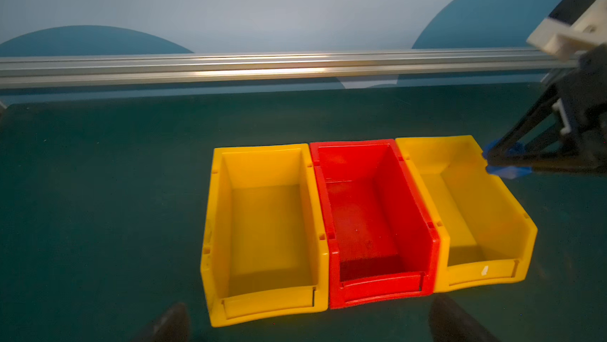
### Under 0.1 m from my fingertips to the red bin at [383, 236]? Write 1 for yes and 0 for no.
0

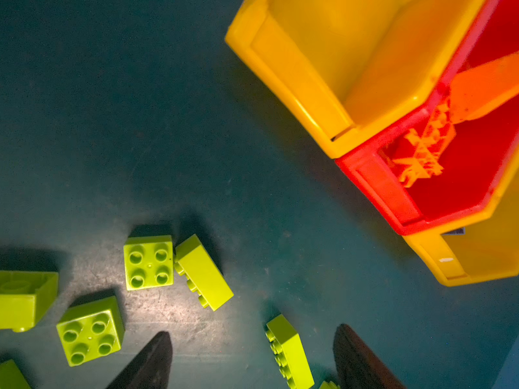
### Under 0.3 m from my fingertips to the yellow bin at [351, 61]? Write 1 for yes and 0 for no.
1

